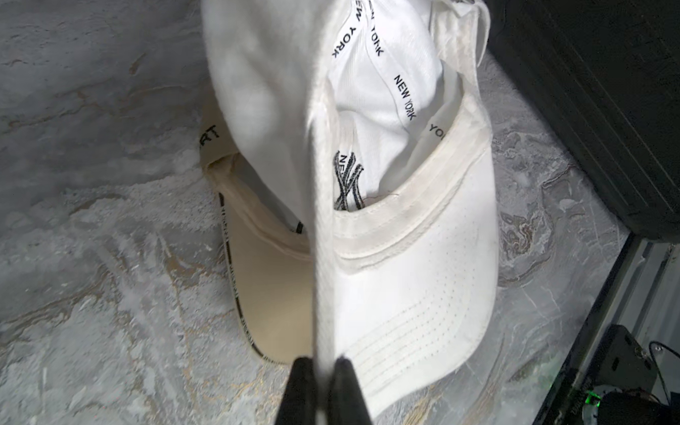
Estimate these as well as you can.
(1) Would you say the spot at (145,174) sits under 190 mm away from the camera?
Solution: no
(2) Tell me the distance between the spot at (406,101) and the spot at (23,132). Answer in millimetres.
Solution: 286 mm
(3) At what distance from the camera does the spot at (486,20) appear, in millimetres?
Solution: 238 mm
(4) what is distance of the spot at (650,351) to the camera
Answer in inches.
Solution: 16.7 in
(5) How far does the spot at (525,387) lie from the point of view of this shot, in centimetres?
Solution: 36.7 cm
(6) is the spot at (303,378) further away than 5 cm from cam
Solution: yes
